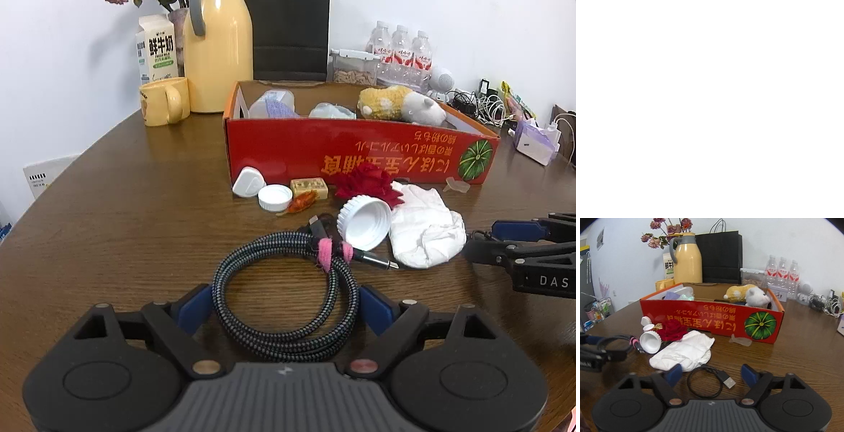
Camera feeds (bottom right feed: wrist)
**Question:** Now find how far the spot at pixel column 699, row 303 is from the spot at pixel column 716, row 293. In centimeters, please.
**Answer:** 23.0

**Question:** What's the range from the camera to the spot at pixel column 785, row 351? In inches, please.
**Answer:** 8.1

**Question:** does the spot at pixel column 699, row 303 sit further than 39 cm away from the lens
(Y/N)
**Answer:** N.

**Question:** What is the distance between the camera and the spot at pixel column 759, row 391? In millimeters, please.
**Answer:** 65

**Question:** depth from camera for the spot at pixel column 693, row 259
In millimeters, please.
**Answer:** 463

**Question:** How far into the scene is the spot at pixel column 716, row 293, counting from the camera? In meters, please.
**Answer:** 0.425

